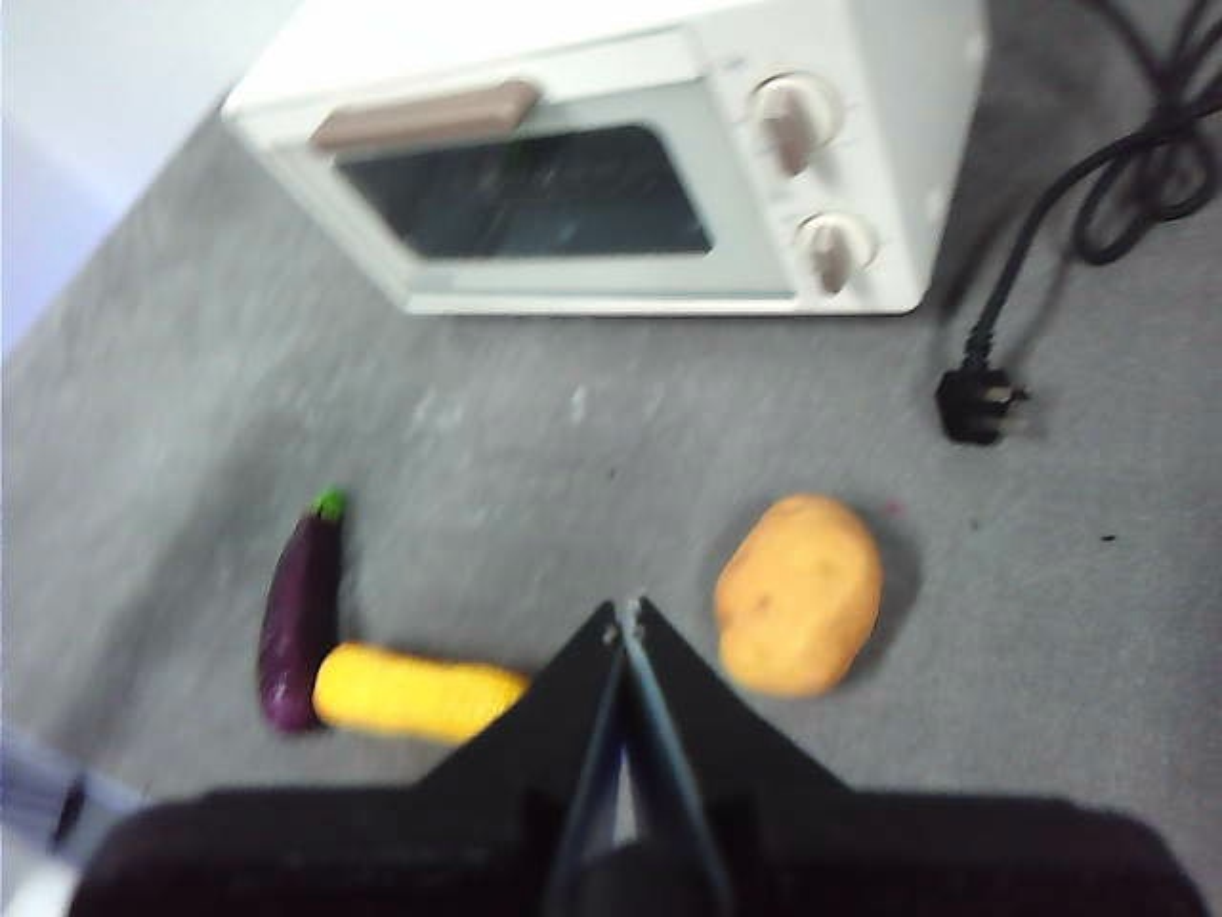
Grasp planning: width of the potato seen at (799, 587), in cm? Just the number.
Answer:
6.5
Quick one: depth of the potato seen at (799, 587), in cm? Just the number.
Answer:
35.2
